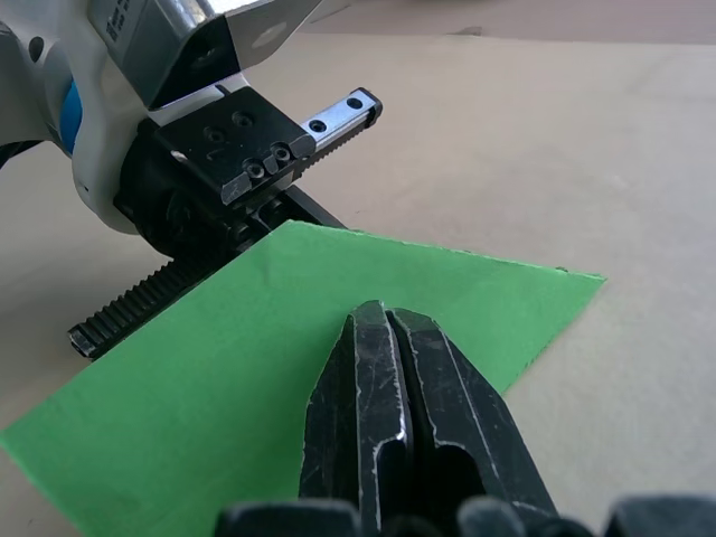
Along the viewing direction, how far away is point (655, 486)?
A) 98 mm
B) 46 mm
A)

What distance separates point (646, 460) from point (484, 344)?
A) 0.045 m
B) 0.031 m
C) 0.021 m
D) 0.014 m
A)

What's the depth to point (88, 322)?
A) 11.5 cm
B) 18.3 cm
A)

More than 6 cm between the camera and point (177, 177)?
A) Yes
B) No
A)

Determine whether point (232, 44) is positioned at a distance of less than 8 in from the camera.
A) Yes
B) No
A)

